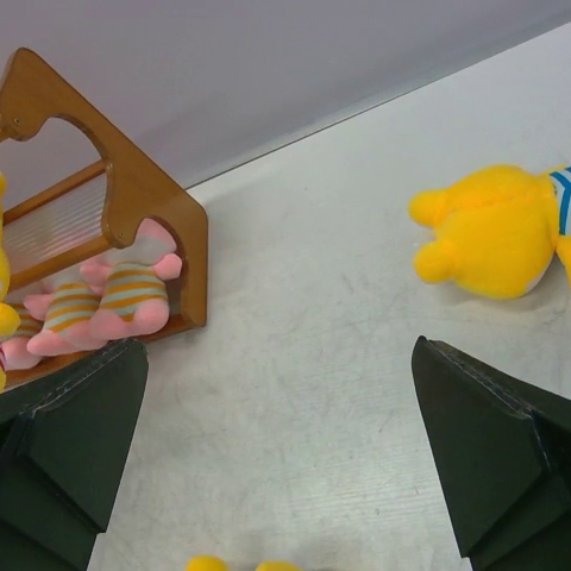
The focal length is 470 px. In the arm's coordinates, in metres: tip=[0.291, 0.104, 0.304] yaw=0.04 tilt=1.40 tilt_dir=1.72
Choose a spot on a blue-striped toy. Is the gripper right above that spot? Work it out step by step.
Blue-striped toy: at (532, 226)
Spot straight below the gripper: (462, 462)
Gap right in the picture: about 0.095 m
Gap up in the picture: about 0.163 m
Picture right, in the arm's axes = (cos(yaw), sin(yaw)) = (cos(0.04), sin(0.04)) = (0.999, 0.040)
Picture up, in the arm's axes = (-sin(yaw), cos(yaw)) = (-0.040, 0.999)
Move = gap right * picture right + gap up * picture up = 0.095 * (0.999, 0.040) + 0.163 * (-0.040, 0.999) = (0.088, 0.167) m
Target = tip + move = (0.291, 0.104) + (0.088, 0.167) = (0.379, 0.271) m
Length of the move = sqrt(0.088^2 + 0.167^2) = 0.189 m
Lined up (within 0.02 m)? 0.189 >= 0.02, so no
